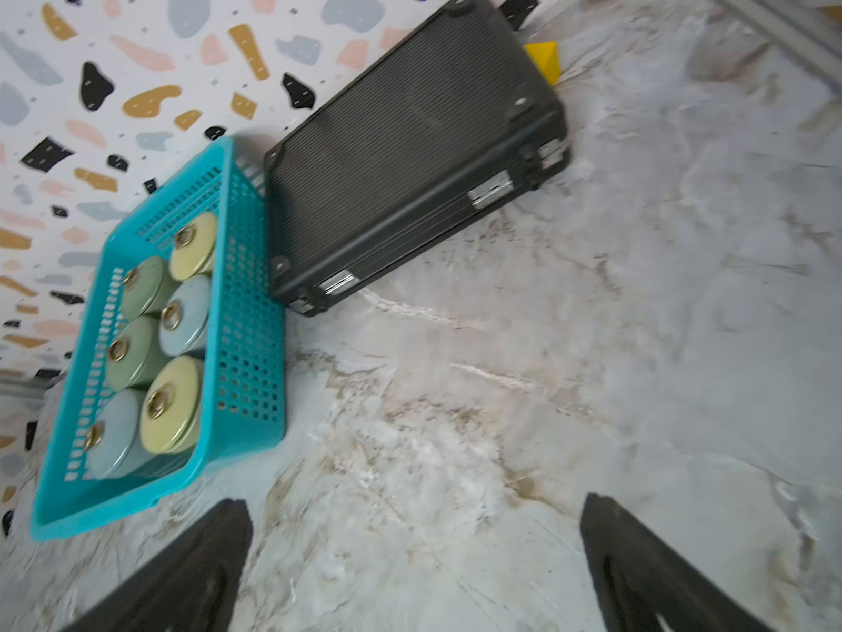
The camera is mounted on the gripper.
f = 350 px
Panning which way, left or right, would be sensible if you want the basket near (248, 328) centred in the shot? left
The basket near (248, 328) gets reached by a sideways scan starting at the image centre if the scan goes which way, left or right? left
